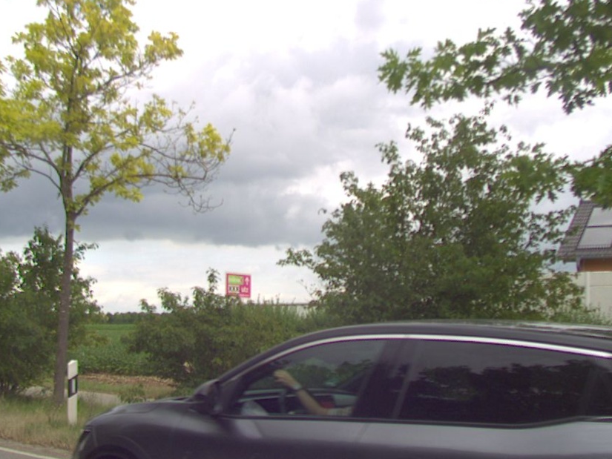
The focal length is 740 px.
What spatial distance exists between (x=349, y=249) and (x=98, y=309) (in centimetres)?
560

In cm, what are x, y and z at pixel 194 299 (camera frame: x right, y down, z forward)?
(-158, 96, 1036)

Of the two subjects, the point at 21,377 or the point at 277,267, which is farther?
the point at 21,377

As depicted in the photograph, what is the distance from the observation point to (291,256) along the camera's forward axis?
28.8 feet

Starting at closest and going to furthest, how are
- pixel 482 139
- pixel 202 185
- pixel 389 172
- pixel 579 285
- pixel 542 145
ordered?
pixel 542 145, pixel 579 285, pixel 389 172, pixel 482 139, pixel 202 185

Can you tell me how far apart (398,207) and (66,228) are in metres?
5.90

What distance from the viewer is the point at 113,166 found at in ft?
46.5

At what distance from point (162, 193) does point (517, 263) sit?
6960 mm

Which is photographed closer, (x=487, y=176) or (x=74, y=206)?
(x=487, y=176)

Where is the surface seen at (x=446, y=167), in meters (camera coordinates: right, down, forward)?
(1.49, -0.63, 8.14)

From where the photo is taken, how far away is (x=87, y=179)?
13243 mm

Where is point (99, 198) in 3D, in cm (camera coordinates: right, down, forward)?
(-354, -52, 1254)

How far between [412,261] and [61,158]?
260 inches

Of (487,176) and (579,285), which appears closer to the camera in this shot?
(579,285)

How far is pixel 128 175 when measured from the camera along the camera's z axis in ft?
48.2

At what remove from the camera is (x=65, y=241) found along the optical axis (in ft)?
39.0

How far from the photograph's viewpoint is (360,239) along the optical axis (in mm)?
8282

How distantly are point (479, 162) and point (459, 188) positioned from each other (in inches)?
24.9

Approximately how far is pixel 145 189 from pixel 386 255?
583 cm

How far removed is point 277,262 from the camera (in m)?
8.68

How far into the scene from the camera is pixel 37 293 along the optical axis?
1314 centimetres

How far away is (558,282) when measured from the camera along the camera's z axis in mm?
8742

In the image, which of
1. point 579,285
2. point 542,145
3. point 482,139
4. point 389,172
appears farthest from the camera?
point 482,139
